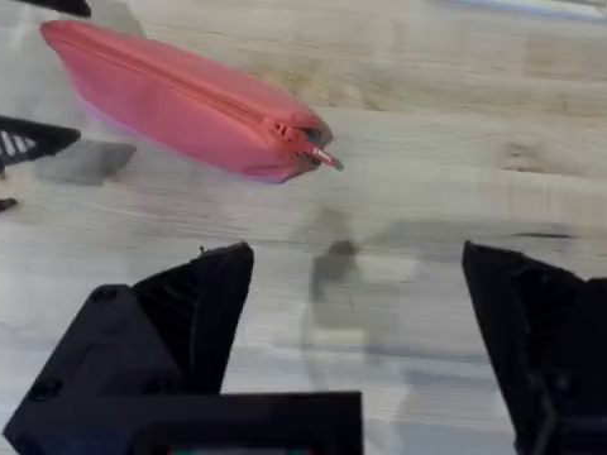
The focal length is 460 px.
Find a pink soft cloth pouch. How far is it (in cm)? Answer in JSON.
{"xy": [220, 118], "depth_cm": 34.8}
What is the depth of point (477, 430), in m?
0.417
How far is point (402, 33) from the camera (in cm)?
44.2
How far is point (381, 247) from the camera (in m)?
0.428
